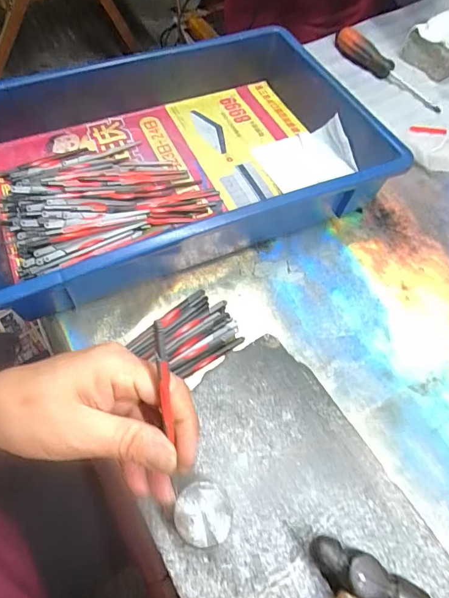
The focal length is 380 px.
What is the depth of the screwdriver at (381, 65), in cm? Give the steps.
Edges: (339, 30), (439, 113)
True span across the line of sight ≈ 19.0 cm
Apparent span = √((439 − 339)² + (113 − 30)²) = 130 px
Depth = focal length × true span / apparent span = 380 × 19.0 / 130 = 55.5 cm
